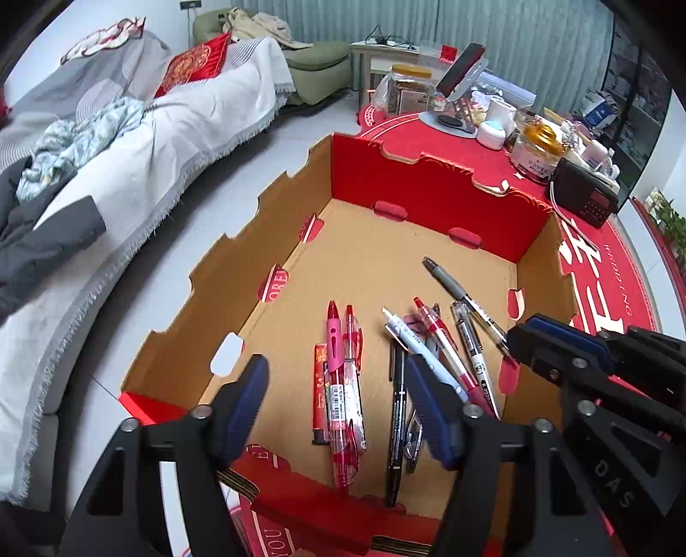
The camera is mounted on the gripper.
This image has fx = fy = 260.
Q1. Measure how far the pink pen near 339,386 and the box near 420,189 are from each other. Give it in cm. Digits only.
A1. 20.5

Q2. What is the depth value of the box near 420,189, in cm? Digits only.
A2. 24.7

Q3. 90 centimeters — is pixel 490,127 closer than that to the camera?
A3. yep

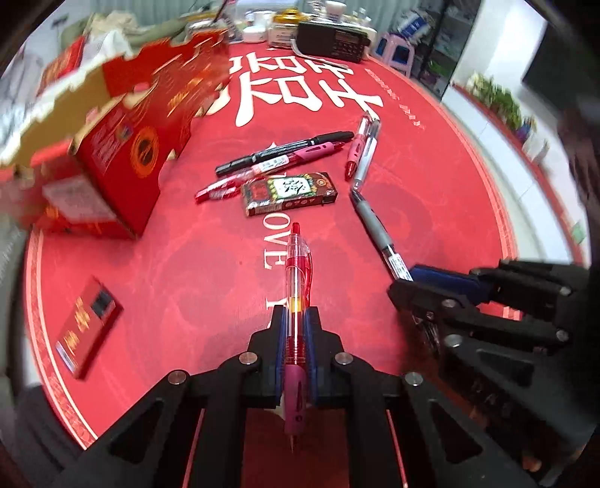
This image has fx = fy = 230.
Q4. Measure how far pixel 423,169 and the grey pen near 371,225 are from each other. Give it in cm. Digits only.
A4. 12.4

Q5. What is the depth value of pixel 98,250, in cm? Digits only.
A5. 13.2

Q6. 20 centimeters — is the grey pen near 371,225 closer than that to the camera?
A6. yep

